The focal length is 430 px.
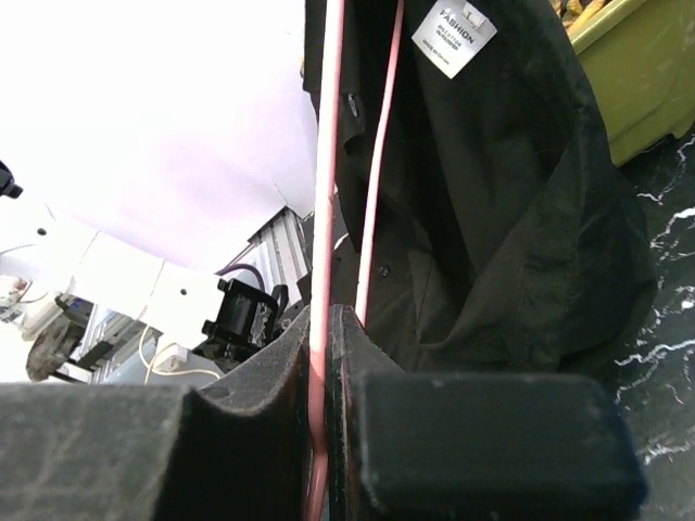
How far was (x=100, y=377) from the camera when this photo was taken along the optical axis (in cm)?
87.9

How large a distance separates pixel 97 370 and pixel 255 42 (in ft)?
2.439

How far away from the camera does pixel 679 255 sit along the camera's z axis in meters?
0.324

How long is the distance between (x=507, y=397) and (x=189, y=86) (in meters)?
0.643

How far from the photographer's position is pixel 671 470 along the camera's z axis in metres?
0.261

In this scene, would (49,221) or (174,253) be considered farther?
(174,253)

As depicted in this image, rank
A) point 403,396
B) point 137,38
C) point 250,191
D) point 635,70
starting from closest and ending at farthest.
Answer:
point 403,396, point 635,70, point 137,38, point 250,191

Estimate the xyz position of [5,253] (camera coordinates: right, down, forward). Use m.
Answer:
(-0.262, -0.008, 0.323)

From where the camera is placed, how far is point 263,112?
627 millimetres

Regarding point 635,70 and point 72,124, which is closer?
point 635,70

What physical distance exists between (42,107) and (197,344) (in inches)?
16.02

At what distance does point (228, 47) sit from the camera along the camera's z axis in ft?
1.842

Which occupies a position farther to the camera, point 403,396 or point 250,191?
point 250,191

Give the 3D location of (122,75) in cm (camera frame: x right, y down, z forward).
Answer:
(-29.5, -24.6, 55.0)

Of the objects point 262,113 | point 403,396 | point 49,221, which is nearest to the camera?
point 403,396

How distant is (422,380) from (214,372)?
627 mm

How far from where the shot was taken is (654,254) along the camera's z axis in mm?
335

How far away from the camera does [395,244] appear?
1.445ft

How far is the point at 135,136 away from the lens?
1.978 feet

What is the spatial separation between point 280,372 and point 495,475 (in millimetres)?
61

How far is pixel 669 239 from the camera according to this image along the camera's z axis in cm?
33.4

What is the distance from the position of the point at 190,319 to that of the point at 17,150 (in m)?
0.413

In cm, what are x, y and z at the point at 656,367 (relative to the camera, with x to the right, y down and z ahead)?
(21.5, 7.2, 29.4)
